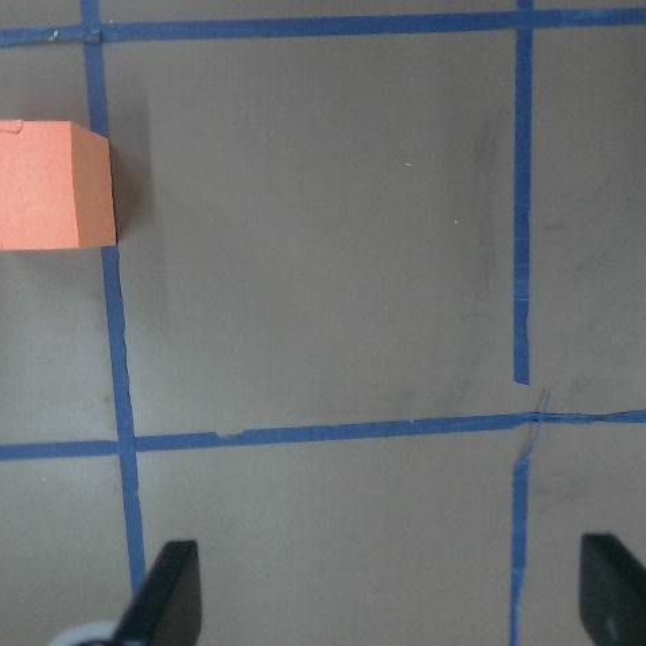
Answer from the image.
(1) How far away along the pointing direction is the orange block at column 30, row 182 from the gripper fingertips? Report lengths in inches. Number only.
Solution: 5.7
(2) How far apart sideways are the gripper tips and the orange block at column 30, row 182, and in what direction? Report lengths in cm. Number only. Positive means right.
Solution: -16.0
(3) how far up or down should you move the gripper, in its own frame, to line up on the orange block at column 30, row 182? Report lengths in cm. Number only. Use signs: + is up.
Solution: 11.1
